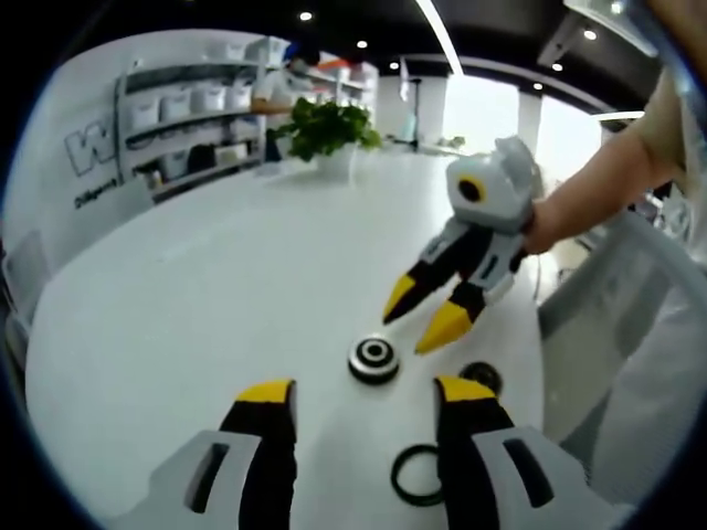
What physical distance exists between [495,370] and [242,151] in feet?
8.769

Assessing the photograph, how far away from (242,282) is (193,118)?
2026mm

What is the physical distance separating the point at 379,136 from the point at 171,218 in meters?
0.734

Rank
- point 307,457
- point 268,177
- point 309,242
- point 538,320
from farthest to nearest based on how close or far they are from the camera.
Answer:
1. point 268,177
2. point 309,242
3. point 538,320
4. point 307,457

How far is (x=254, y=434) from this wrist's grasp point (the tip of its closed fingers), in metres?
0.068

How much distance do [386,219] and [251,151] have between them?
262.7 centimetres

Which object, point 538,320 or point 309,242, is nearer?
point 538,320

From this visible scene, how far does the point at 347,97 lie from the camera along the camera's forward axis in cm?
314.5

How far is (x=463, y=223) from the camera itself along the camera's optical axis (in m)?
0.212

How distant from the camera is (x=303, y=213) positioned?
483mm

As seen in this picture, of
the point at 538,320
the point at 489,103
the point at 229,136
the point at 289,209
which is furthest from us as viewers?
the point at 489,103

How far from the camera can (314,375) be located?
0.180 meters

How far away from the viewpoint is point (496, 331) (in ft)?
0.717

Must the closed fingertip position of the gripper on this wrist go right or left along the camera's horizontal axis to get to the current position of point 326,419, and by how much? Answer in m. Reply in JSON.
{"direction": "left", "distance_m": 0.029}

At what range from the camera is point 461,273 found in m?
0.223

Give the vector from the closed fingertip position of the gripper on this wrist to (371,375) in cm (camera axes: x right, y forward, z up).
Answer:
(0.5, 5.0, -2.1)

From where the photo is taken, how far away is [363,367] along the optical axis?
0.558 ft

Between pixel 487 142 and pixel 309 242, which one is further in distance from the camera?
pixel 487 142

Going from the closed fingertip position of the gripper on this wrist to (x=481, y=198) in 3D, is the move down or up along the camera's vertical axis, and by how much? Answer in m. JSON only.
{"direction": "up", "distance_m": 0.118}

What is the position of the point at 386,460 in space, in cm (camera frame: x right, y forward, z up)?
(1.8, 12.1, -13.0)

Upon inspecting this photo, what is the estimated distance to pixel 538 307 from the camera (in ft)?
0.815

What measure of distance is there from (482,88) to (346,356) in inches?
222.32

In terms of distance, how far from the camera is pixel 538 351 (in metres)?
0.189

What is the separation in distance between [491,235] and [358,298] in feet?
0.509

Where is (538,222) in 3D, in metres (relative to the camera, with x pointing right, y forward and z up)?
(0.180, 0.184, 0.050)

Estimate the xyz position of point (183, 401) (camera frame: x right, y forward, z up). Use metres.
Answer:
(-0.155, 0.138, -0.114)

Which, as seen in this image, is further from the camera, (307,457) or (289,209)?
(289,209)
